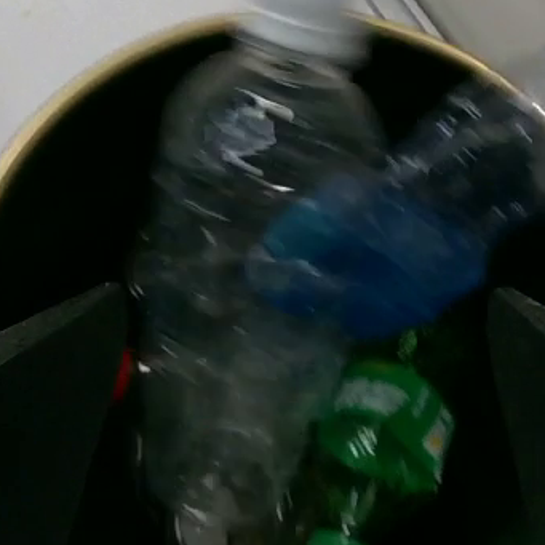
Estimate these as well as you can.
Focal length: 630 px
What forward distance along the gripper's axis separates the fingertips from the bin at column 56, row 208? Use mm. 75 millimetres
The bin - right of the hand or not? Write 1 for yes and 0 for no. 0
